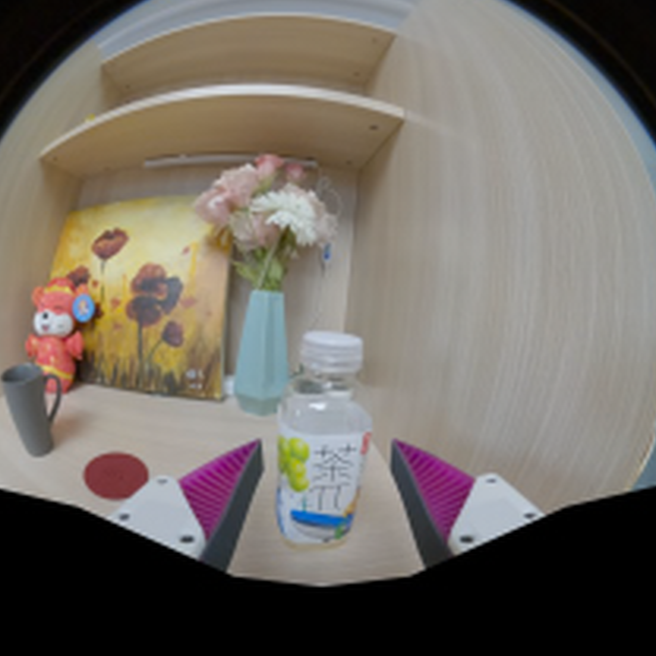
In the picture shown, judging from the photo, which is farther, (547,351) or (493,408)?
(493,408)

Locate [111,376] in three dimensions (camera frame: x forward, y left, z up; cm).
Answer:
(40.9, 42.2, -9.2)

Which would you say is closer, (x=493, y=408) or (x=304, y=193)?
(x=493, y=408)

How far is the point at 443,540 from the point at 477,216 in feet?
0.745

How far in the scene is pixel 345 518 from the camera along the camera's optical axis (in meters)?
0.175

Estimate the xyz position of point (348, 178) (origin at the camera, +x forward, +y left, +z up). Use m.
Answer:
(0.555, -0.047, 0.337)

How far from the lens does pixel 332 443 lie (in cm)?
15.7

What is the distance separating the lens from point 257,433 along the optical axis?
378 mm

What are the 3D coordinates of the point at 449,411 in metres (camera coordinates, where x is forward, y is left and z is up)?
(0.224, -0.110, -0.074)

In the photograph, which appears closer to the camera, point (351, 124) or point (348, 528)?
point (348, 528)

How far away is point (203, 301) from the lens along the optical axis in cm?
46.0

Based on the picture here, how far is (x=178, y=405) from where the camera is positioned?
16.57 inches

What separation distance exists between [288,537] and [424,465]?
140mm

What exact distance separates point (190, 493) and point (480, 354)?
20.9 centimetres

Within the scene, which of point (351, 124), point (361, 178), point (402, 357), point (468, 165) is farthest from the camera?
point (361, 178)

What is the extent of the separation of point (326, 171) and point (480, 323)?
50.6 centimetres

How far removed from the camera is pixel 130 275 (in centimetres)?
43.2

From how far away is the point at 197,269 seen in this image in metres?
0.461

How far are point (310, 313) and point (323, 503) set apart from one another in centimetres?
44.4

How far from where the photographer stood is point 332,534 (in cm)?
17.4

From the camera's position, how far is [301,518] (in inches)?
6.55

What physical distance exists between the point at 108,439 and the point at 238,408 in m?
0.241

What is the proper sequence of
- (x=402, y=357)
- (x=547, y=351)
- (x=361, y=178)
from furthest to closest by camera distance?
(x=361, y=178) → (x=402, y=357) → (x=547, y=351)
